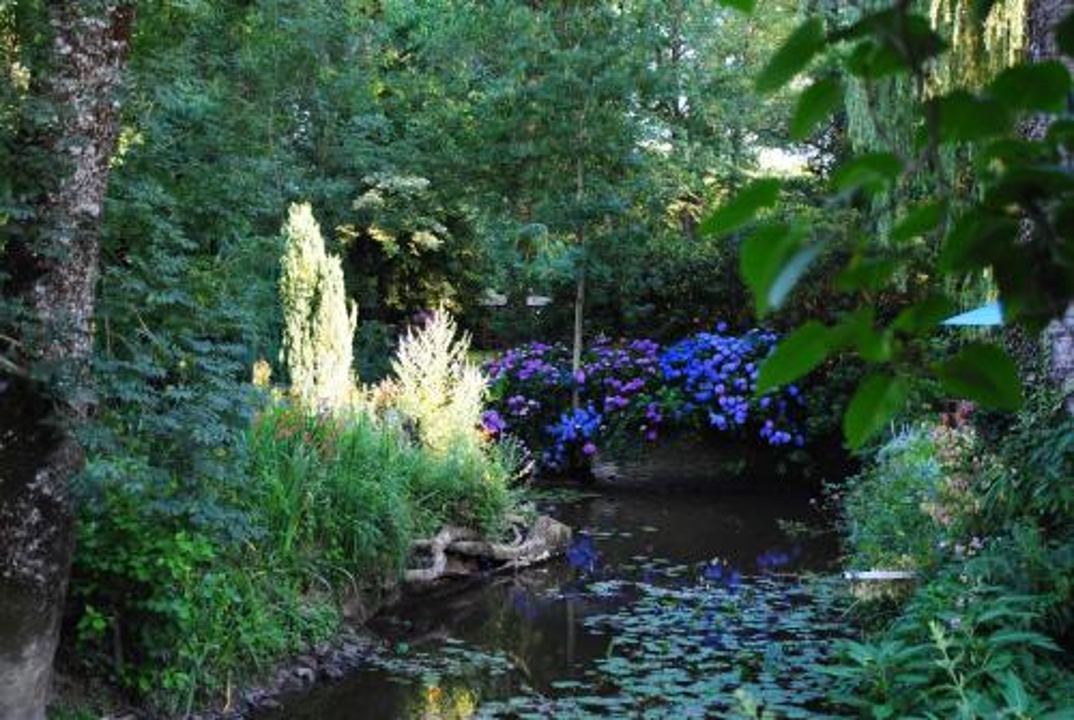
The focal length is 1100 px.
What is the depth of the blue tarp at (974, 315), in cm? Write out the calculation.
Opposite edges: (942, 322), (1003, 315)
Actual span ≈ 25.6 cm
Span in the image = sqrt((1003 - 942)^2 + (322 - 315)^2) = 61 px
Distance from the camera = focal length * actual span / span in the image = 1100 * 25.6 / 61 = 461.6 cm
